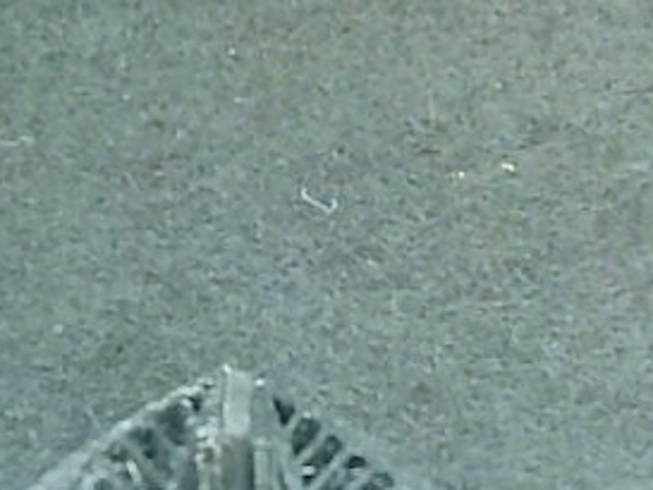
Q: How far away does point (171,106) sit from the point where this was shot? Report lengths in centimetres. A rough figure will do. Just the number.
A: 15
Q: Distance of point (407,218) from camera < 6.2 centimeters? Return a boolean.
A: false
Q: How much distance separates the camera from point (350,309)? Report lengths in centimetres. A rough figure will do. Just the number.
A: 15
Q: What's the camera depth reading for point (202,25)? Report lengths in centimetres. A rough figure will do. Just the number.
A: 15
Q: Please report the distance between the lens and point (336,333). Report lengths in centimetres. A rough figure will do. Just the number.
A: 15
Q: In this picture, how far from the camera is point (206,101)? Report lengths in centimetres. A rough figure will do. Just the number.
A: 15
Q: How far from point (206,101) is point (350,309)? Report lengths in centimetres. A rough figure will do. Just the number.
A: 3
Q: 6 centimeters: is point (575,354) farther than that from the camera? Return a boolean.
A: true
